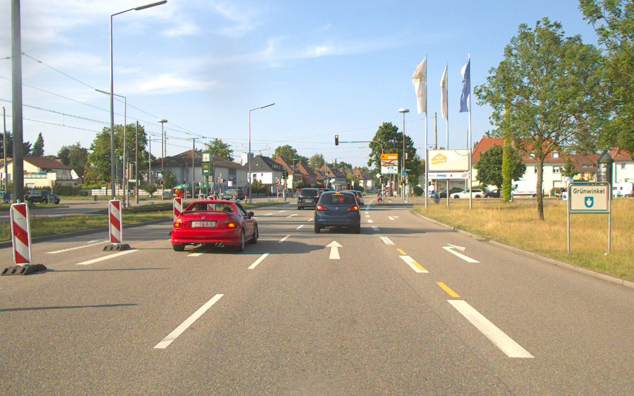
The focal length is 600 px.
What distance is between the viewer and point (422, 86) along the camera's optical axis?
45.1 meters

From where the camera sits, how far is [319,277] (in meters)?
10.6

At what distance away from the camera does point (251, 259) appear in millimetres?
13210

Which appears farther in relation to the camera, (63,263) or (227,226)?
(227,226)

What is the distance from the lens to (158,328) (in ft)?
21.5

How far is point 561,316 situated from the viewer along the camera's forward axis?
753cm

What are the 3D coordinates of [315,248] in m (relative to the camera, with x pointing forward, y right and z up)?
(15.71, -0.04, -1.26)

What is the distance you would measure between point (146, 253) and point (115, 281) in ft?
14.7

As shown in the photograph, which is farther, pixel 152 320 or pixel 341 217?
pixel 341 217

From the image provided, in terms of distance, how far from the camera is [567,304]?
27.2 ft

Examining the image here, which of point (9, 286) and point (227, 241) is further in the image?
point (227, 241)

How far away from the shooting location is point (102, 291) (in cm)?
884

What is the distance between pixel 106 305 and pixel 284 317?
234cm

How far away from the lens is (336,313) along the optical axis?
749 cm

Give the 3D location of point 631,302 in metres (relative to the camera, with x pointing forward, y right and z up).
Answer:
(8.55, 4.50, -1.43)

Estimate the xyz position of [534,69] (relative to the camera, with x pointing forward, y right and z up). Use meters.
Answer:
(29.52, 10.78, 6.06)

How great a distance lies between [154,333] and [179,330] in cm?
29

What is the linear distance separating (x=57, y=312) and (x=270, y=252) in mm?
7619

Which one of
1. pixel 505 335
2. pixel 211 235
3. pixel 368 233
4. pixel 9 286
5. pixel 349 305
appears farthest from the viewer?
pixel 368 233

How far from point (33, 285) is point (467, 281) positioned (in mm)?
6976

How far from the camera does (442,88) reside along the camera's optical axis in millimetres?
47534

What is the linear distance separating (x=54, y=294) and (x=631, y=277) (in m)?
9.44

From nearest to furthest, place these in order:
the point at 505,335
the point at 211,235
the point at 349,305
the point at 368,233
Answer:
the point at 505,335, the point at 349,305, the point at 211,235, the point at 368,233
